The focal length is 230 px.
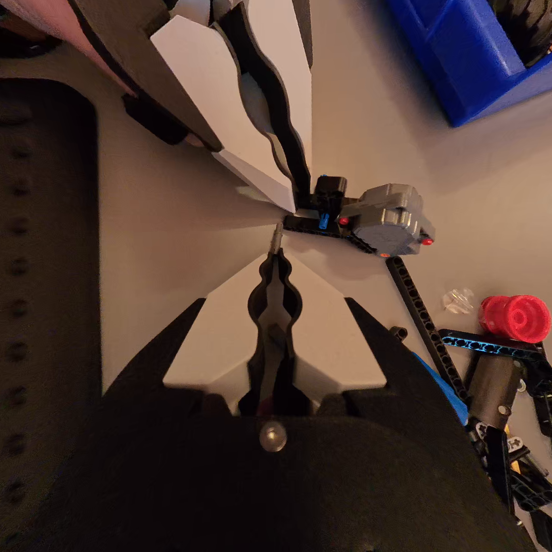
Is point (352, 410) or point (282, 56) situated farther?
point (282, 56)

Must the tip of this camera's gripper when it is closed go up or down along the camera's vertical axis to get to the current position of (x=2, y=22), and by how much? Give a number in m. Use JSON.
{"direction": "up", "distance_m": 0.137}

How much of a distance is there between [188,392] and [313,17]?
0.872 ft

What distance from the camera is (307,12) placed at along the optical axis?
10.5cm

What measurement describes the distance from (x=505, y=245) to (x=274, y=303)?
0.181 m

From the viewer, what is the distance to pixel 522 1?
13.0 cm

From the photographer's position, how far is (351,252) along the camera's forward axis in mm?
162

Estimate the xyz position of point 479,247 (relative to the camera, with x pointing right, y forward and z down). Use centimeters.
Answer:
(15.2, 17.3, -2.2)

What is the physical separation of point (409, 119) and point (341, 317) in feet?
0.602

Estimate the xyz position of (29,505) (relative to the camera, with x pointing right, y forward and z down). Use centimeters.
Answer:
(-11.6, 10.9, 10.9)

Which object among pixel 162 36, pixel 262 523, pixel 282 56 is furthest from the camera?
pixel 282 56

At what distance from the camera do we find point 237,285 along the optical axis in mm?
101

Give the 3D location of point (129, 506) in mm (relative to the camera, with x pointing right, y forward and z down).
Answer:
(-25, 40, 40)

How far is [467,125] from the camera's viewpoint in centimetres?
18.4

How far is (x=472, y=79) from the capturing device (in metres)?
0.143

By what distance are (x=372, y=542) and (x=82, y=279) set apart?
0.163 metres

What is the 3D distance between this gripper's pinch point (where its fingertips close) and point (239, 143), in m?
0.067

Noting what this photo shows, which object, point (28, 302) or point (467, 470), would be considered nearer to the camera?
point (467, 470)

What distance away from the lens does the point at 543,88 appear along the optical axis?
0.588 ft

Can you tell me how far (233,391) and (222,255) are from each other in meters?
0.099

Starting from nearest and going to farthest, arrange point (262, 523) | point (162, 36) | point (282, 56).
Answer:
1. point (262, 523)
2. point (162, 36)
3. point (282, 56)

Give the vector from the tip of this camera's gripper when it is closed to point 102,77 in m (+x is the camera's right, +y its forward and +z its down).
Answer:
(-0.118, 0.004, -0.120)

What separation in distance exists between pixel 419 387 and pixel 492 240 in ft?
0.581

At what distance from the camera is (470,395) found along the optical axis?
6.01 inches

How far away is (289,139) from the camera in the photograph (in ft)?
0.426

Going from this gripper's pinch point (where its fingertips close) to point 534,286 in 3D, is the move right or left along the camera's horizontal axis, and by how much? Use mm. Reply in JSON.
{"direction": "right", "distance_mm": 193}

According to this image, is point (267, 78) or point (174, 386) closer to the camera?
point (174, 386)
